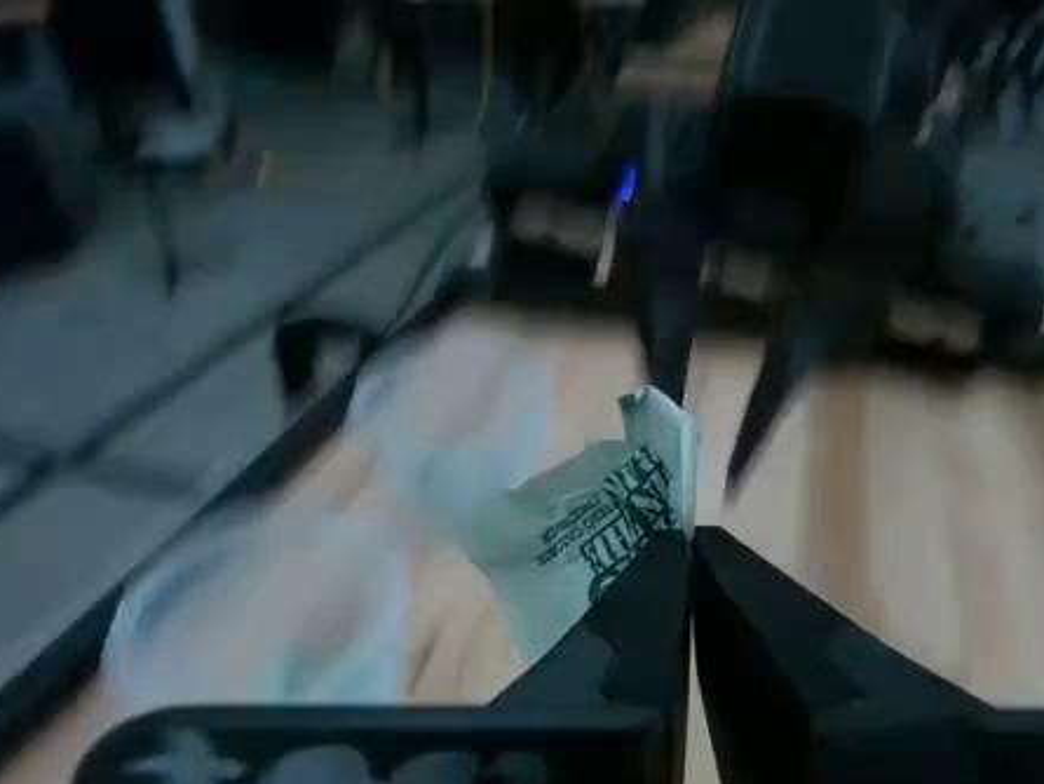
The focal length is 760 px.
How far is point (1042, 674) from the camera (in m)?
0.362
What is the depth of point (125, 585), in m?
0.378
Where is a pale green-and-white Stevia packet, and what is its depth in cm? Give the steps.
Position in the image: (557, 538)
Endpoints: (497, 592), (695, 430)
Span in the image = √((695 - 497)² + (592 - 430)²) = 256 px
Actual span ≈ 4.3 cm
Distance = focal length × actual span / span in the image = 760 × 4.3 / 256 = 12.8 cm
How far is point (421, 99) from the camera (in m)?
4.453
